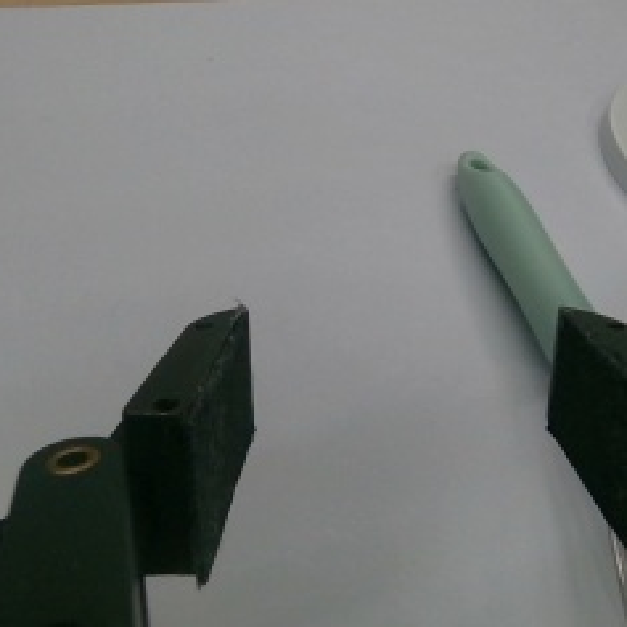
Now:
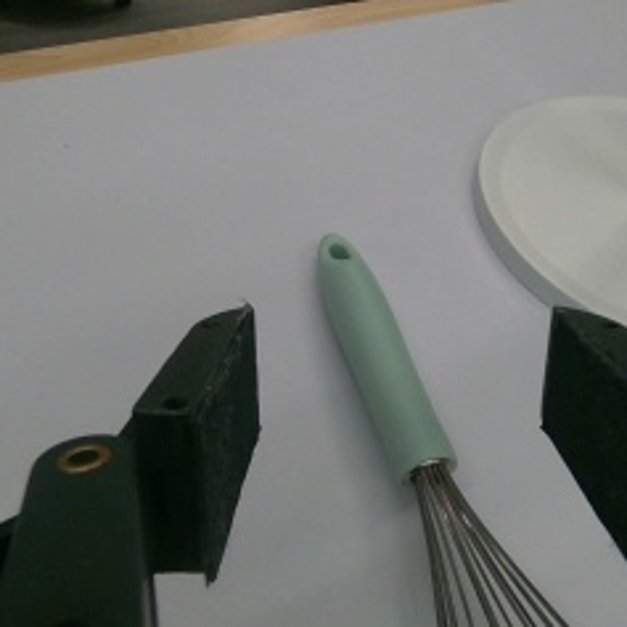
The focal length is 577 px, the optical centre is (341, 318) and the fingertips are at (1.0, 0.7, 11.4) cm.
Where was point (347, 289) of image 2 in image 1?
[491, 193]
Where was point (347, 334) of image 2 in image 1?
[493, 232]
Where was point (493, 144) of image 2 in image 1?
[622, 100]
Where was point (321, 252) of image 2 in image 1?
[461, 167]
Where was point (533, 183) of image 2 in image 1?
out of view
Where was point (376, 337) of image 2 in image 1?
[526, 233]
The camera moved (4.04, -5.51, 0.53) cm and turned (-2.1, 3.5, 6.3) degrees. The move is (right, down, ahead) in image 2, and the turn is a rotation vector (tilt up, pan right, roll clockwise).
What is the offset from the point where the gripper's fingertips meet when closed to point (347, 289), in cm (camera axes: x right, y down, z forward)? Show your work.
In image 1: (491, 193)
Lens distortion: small
Corrected for the turn = (491, 193) rotated by (2.1, -3.5, -6.3) degrees = (440, 159)
Shift in y = 159 - 289 = -130 px
Pixels from centre = 159 - 318 = -159 px
Depth = (focal length * move down - pixels from centre * move ahead) / shift = (577 * (-5.51) - (-159) * 0.53) / (-130) = (-3179.27 - (-84.27)) / (-130) = -3095 / (-130) = 23.8 cm
Right of the camera = (x - centre x) * depth / focal length = (347 - 341) * 23.8 / 577 = 0.2 cm
Down from the camera = (y - centre y) * depth / focal length = (289 - 318) * 23.8 / 577 = -1.2 cm
Offset = (right, down, depth) - fingertips = (0.2, -1.2, 23.8) - (1.0, 0.7, 11.4) = (-0.8, -1.9, 12.4) cm
Would closing now pinch that exact spot? no
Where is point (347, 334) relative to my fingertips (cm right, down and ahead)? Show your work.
In image 1: (493, 232)
Lens distortion: small
Corrected for the turn = (493, 232) rotated by (2.1, -3.5, -6.3) degrees = (445, 197)
Shift in y = 197 - 334 = -137 px
Pixels from centre = 197 - 318 = -121 px
Depth = (focal length * move down - pixels from centre * move ahead) / shift = (577 * (-5.51) - (-121) * 0.53) / (-137) = (-3179.27 - (-64.13)) / (-137) = -3115.14 / (-137) = 22.7 cm
Right of the camera = (x - centre x) * depth / focal length = (347 - 341) * 22.7 / 577 = 0.2 cm
Down from the camera = (y - centre y) * depth / focal length = (334 - 318) * 22.7 / 577 = 0.6 cm
Offset = (right, down, depth) - fingertips = (0.2, 0.6, 22.7) - (1.0, 0.7, 11.4) = (-0.8, -0.1, 11.3) cm
Would closing now pinch that exact spot? no
